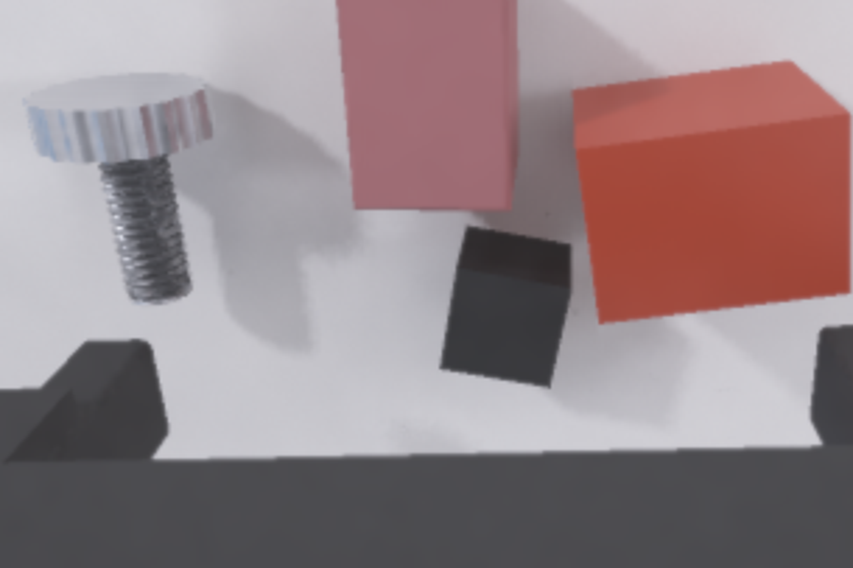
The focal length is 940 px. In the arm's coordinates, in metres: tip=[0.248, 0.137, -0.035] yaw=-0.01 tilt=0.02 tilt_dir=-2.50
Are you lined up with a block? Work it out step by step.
Block: at (507, 306)
Going straight down, the gripper lands at: (494, 335)
Gap right in the picture ≈ 0.003 m
Gap up in the picture ≈ 0.006 m
Picture right, in the arm's axes = (cos(yaw), sin(yaw)) = (cos(-0.01), sin(-0.01)) = (1.000, -0.010)
Picture up, in the arm's axes = (-sin(yaw), cos(yaw)) = (0.010, 1.000)
Move = gap right * picture right + gap up * picture up = 0.003 * (1.000, -0.010) + 0.006 * (0.010, 1.000) = (0.003, 0.006) m
New position = tip + move = (0.248, 0.137) + (0.003, 0.006) = (0.251, 0.143) m
Distance to move = sqrt(0.003^2 + 0.006^2) = 0.007 m
Lined up (within 0.02 m)? 0.007 < 0.02, so yes
